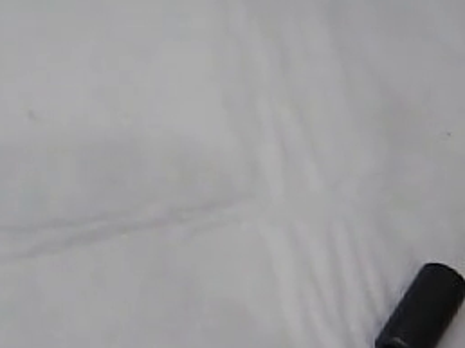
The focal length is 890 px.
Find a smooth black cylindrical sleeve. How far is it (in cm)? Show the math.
Pixel: (408, 341)
Edges: (398, 303), (444, 331)
Span in pixels = √((444 − 398)² + (331 − 303)²) = 54 px
Real span ≈ 1.7 cm
Depth = focal length × real span ÷ span in pixels = 890 × 1.7 ÷ 54 = 28.0 cm
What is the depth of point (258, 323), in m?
0.28
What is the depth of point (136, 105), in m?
0.31
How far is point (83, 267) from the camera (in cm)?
28.0
